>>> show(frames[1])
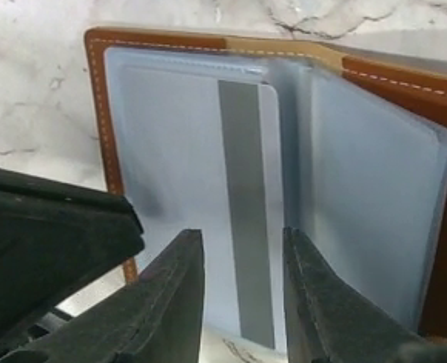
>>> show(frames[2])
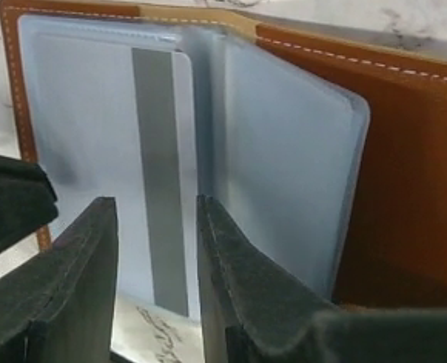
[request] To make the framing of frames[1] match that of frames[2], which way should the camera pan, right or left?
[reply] right
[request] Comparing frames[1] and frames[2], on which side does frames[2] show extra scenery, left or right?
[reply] right
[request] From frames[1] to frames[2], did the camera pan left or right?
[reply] right
